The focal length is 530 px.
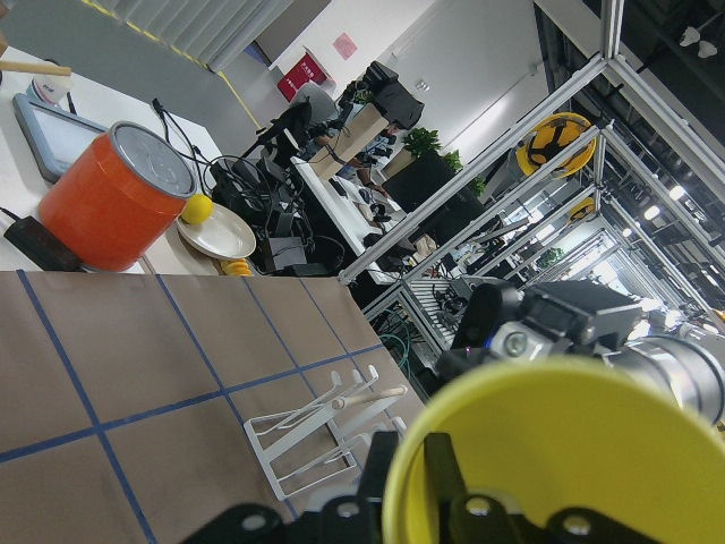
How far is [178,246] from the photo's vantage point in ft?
3.72

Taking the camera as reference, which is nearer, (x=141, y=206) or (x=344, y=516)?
(x=344, y=516)

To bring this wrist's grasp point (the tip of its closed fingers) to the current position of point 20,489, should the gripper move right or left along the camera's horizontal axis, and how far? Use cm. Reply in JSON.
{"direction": "left", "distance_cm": 35.5}

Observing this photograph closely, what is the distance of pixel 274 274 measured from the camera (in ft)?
4.41

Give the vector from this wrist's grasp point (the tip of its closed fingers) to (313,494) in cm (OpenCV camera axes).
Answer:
(-9.6, 29.5, 67.9)

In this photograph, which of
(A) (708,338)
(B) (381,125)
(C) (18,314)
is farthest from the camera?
(B) (381,125)

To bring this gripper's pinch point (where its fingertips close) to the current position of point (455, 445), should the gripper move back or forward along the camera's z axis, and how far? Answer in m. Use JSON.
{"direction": "forward", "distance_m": 0.021}

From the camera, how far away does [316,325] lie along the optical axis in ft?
4.12

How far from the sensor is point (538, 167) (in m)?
2.00

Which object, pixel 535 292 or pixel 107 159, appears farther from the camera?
pixel 107 159

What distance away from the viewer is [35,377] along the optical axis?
0.61 meters

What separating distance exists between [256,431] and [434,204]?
828 mm

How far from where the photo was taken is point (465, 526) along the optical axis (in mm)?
106

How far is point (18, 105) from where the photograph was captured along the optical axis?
1.00 m

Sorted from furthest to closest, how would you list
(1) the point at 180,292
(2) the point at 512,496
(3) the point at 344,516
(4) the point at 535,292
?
(1) the point at 180,292 → (4) the point at 535,292 → (2) the point at 512,496 → (3) the point at 344,516

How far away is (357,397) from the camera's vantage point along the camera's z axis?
0.81 m

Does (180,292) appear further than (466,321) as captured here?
Yes

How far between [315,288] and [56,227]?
25.88 inches

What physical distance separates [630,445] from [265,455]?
725mm

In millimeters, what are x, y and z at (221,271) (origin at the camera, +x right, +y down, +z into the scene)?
(-331, -6, 1205)

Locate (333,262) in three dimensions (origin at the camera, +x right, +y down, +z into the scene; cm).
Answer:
(-9.6, -3.5, 156.7)

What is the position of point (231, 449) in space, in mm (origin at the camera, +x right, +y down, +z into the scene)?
(-199, 260, 780)

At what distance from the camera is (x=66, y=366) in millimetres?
650

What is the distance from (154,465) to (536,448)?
608 mm

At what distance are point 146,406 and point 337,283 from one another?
0.86 metres

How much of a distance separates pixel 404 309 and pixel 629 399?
1921mm

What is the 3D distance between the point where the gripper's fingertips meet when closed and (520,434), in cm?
4.2
